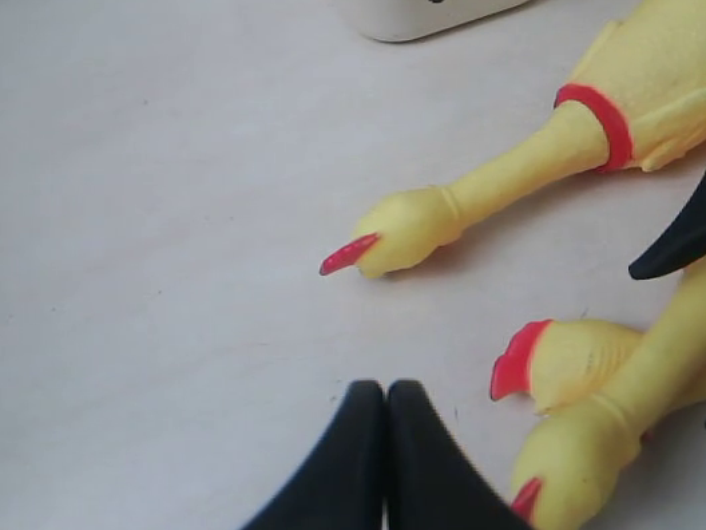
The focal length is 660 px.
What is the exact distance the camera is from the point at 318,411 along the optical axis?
0.341 m

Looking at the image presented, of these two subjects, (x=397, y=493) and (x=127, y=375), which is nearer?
(x=397, y=493)

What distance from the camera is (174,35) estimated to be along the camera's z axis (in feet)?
1.625

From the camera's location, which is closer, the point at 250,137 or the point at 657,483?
the point at 657,483

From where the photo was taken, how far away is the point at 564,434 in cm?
25.5

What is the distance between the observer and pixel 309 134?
0.427 metres

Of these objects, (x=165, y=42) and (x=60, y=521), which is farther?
(x=165, y=42)

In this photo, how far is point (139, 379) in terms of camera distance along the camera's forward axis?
1.213 ft

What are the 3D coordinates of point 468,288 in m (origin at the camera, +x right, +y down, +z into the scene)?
(0.063, 0.013, 0.355)

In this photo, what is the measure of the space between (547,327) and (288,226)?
0.168 metres

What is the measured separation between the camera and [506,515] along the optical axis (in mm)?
75

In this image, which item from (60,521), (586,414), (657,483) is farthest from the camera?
(60,521)

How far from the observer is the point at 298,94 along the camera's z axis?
1.457ft

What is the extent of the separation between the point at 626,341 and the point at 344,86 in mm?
250

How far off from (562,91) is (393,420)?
11.49 inches

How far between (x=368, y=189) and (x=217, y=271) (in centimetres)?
10.2

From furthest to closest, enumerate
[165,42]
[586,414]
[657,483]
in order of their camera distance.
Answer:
1. [165,42]
2. [657,483]
3. [586,414]

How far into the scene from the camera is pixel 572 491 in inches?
9.68

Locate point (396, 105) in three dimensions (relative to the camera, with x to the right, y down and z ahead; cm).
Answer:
(2.8, -10.4, 42.4)

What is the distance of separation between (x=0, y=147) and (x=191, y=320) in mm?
214

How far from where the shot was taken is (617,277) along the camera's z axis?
341mm

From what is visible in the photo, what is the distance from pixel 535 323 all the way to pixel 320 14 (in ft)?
0.945

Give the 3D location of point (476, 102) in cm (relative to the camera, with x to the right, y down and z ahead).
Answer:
(7.8, -10.3, 41.2)
